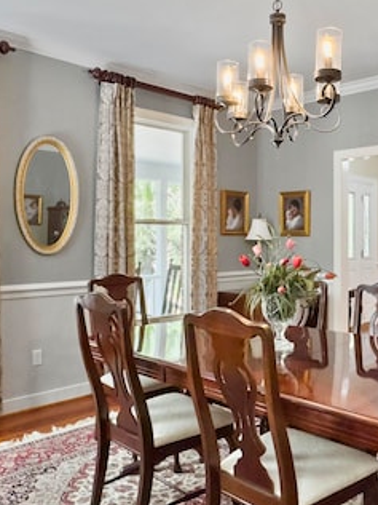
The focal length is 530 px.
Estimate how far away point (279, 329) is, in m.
2.46
